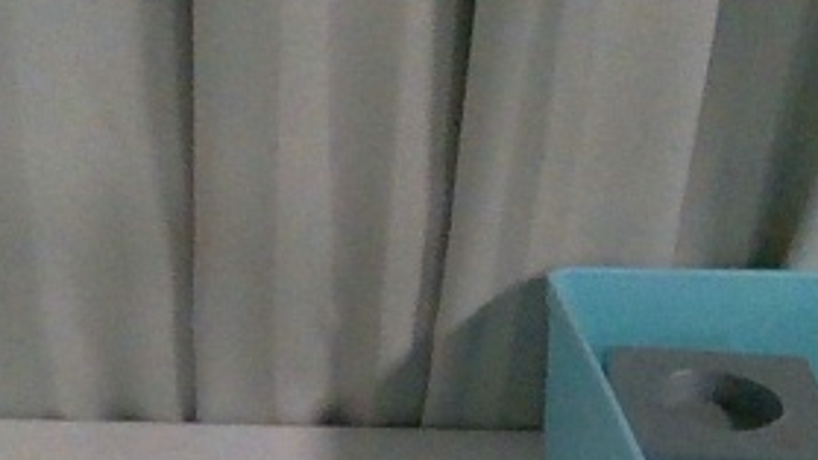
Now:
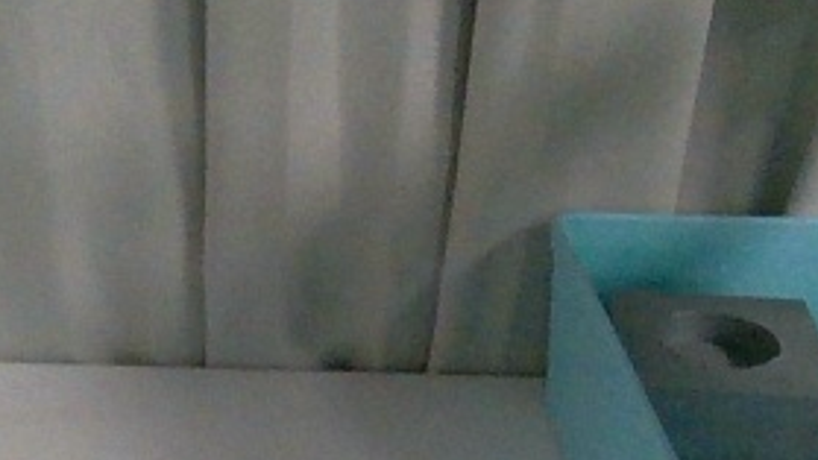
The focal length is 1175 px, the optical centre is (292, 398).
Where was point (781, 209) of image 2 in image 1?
[781, 259]
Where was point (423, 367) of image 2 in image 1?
[418, 422]
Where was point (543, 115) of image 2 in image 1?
[539, 167]
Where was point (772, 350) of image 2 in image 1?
[774, 410]
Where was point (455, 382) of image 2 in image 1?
[451, 437]
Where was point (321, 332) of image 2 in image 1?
[313, 386]
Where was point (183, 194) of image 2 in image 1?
[170, 247]
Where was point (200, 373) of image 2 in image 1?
[190, 429]
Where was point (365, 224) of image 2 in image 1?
[357, 276]
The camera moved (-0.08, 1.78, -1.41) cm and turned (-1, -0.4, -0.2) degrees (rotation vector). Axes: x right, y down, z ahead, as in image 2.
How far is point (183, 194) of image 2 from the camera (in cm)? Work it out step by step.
Same point in image 1: (170, 247)
Lens distortion: small
Corrected for the turn = (170, 247) rotated by (1, 0.4, 0.2) degrees = (179, 226)
Parallax in y = 226 - 194 = 32 px
Pixels from centre = 226 - 398 = -172 px
Depth = (focal length * move down - pixels from centre * move ahead) / parallax = (1175 * 1.78 - (-172) * (-1.41)) / 32 = (2091.5 - 242.52) / 32 = 1848.98 / 32 = 57.8 cm
